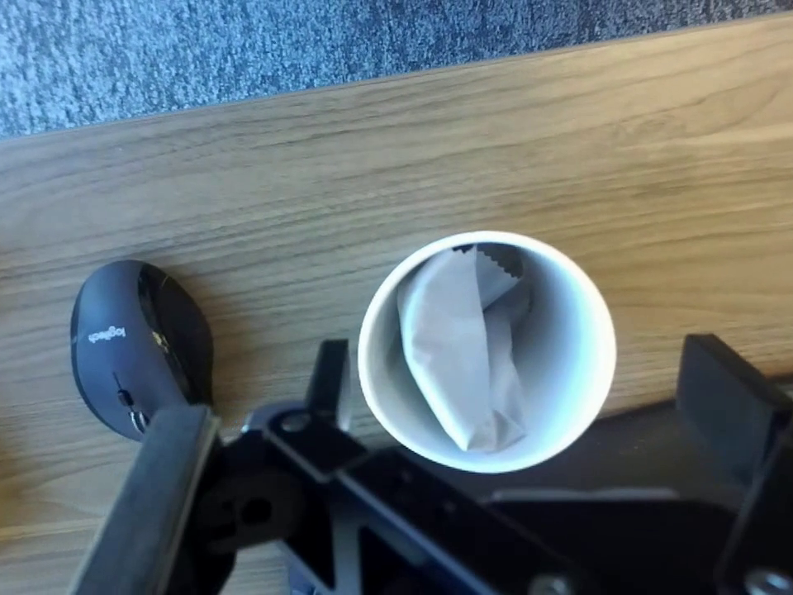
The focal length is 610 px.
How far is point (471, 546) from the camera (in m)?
0.075
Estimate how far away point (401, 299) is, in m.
0.223
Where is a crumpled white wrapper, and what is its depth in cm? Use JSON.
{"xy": [449, 346], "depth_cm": 22.5}
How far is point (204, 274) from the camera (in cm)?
32.6
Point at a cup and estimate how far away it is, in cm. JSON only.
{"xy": [574, 356], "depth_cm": 23.5}
